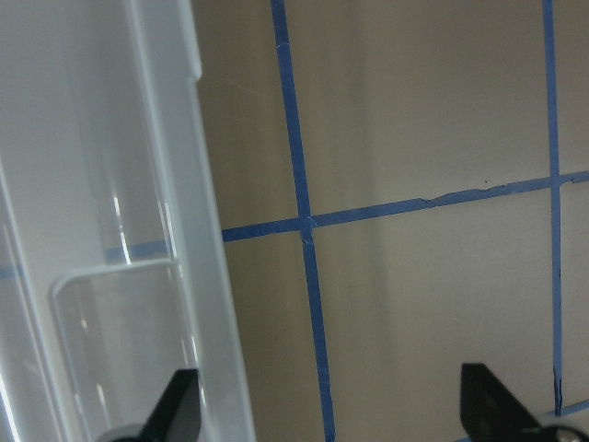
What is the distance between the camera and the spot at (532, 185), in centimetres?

I'd estimate 38.2 centimetres.

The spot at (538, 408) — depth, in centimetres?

42.4 centimetres.

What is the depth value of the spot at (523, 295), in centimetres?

Roughly 39.8 centimetres.

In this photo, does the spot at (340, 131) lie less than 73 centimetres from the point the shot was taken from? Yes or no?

yes

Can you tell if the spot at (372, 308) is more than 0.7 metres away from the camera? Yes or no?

no

